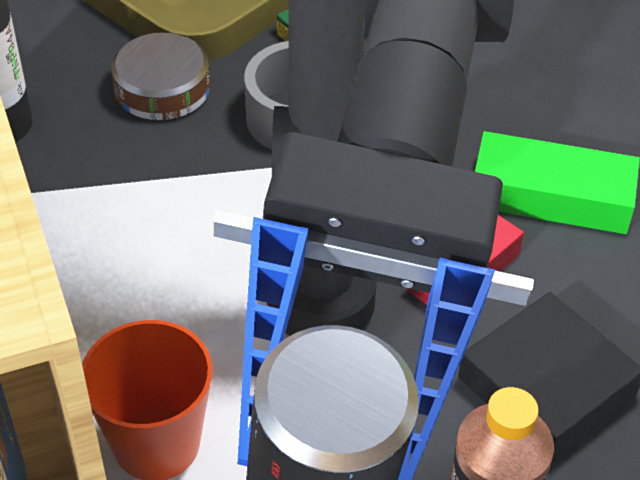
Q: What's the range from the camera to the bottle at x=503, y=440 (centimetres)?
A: 79.2 cm
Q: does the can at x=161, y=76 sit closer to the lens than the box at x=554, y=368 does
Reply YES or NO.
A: NO
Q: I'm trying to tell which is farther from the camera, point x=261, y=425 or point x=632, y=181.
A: point x=632, y=181
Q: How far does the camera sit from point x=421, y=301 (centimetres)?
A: 100.5 cm
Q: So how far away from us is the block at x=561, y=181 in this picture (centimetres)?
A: 104.8 cm
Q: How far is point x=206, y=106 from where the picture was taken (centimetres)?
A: 114.8 cm
